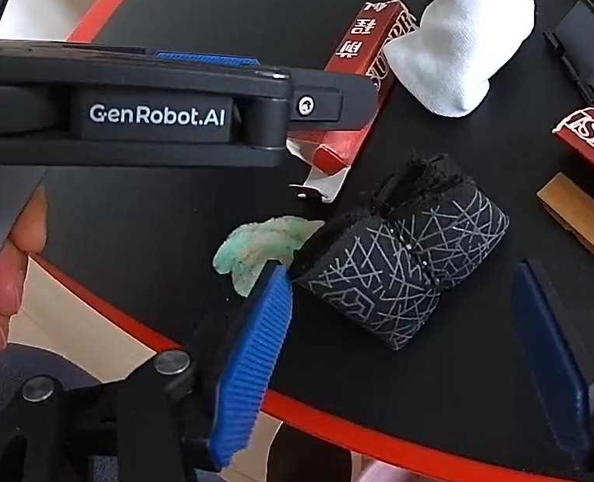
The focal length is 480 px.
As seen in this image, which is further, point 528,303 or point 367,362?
point 367,362

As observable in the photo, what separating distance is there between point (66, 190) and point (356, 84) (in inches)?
7.23

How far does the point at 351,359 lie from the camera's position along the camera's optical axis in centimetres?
14.6

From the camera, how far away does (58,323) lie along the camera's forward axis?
97.9 centimetres

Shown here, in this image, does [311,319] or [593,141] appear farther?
[311,319]

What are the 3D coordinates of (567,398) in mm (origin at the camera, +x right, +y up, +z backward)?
(45, -30, -72)

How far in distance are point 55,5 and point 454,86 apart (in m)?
1.515

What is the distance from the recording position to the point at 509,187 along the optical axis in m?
0.145

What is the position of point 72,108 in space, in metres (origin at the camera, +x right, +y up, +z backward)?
(-0.043, 0.022, -0.080)

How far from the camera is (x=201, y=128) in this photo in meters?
0.094

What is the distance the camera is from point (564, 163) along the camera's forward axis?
0.139 m

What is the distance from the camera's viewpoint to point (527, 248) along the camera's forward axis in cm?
13.5

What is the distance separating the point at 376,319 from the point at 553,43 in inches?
4.92

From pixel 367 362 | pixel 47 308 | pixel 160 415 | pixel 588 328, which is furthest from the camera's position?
pixel 47 308

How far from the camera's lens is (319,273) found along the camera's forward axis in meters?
0.117

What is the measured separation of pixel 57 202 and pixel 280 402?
0.175 metres

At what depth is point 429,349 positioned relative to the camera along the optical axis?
0.137 m
